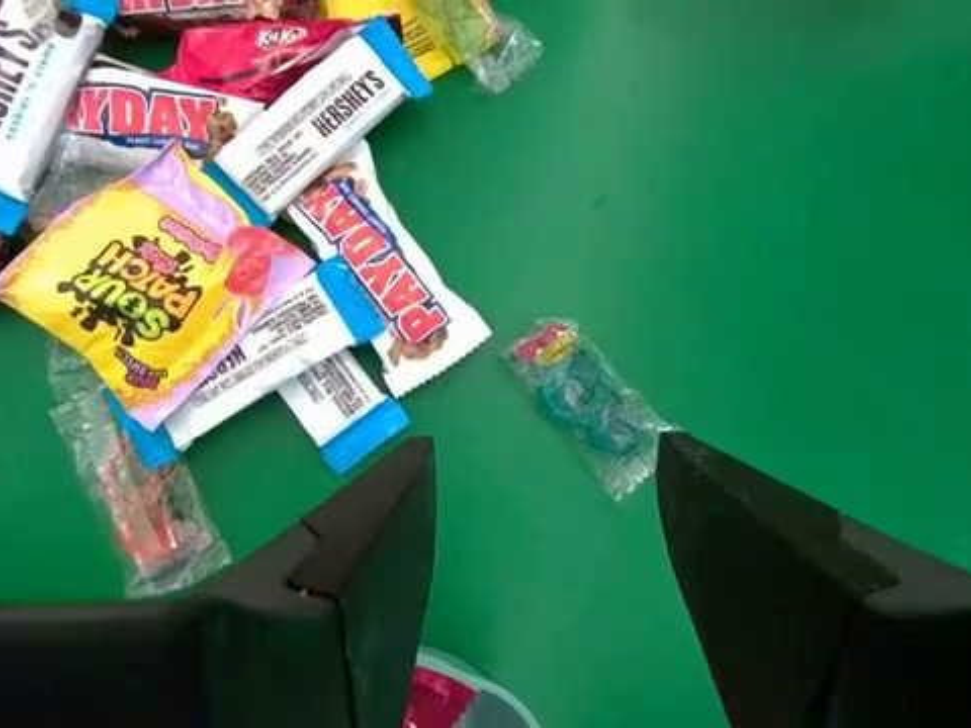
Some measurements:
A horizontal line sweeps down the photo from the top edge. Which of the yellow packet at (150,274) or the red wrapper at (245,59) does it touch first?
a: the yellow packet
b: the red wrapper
b
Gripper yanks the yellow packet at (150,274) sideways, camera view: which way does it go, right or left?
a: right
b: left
a
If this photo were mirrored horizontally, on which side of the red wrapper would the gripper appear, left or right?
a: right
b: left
b
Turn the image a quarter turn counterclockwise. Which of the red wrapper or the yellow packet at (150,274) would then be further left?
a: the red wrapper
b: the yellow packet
a
